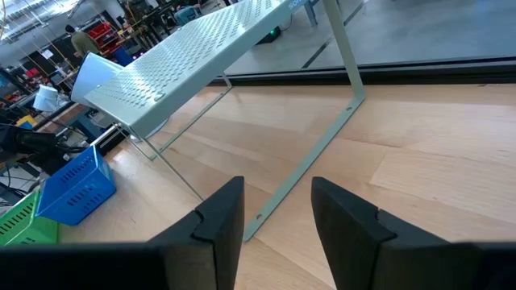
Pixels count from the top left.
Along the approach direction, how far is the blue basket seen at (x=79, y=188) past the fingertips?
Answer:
0.274 m more.
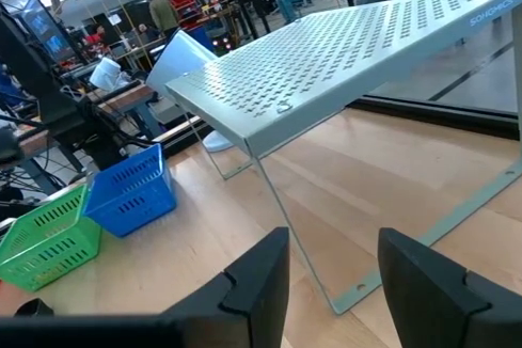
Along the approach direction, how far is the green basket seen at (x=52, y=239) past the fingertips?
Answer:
0.268 m more.
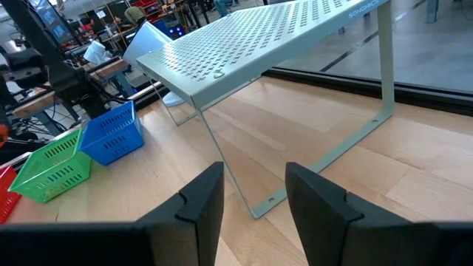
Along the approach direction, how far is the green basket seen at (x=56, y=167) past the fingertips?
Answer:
0.268 m more.
